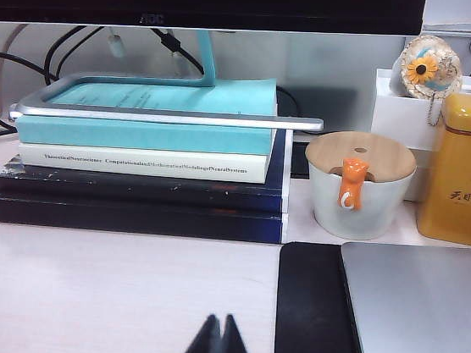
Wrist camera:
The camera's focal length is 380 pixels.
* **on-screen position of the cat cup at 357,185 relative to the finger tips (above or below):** Above
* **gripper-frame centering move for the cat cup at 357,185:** Right by 8.6 centimeters, down by 9.7 centimeters
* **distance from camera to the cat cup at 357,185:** 32.3 centimeters
